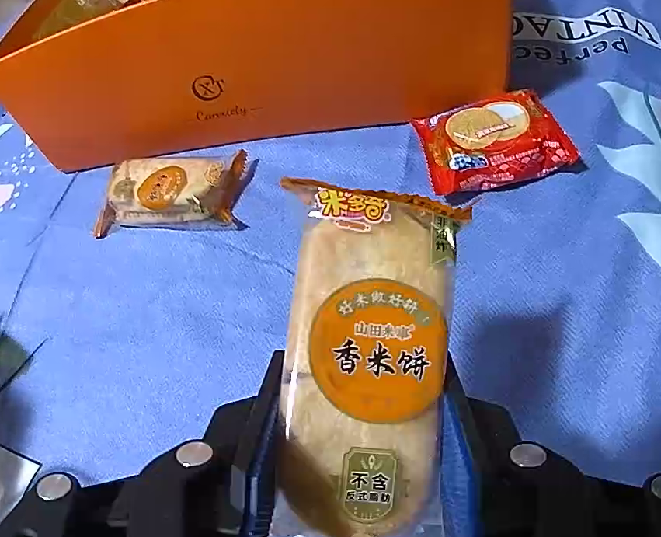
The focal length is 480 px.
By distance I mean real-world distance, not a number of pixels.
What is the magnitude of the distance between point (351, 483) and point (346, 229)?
55mm

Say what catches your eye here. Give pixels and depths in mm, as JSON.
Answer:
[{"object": "orange box", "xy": [267, 41], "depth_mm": 230}, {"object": "long rice-cracker packet", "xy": [373, 375], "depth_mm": 96}, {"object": "red packet", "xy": [492, 142], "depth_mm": 234}, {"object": "small cracker packet", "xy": [171, 190], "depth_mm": 263}]

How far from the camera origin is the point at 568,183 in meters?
0.233

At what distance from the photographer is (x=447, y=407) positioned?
3.75 inches

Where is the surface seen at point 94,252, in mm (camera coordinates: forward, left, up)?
(286, 154, 9)

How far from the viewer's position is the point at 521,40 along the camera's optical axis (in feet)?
0.991

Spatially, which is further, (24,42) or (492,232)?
(24,42)

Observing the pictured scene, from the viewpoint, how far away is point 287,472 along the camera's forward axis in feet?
0.299

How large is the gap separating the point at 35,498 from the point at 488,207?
23.3 centimetres

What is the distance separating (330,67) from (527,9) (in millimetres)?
196

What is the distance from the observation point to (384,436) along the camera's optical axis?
92 millimetres

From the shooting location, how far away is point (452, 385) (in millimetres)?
98

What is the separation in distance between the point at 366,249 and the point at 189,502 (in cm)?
6.4

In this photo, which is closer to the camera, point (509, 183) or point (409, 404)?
point (409, 404)

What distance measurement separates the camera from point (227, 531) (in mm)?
66

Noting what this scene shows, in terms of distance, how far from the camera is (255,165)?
0.954 feet

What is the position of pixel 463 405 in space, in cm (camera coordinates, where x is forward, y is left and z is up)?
(9.0, -2.6, -2.7)

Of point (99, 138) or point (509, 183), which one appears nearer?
point (509, 183)
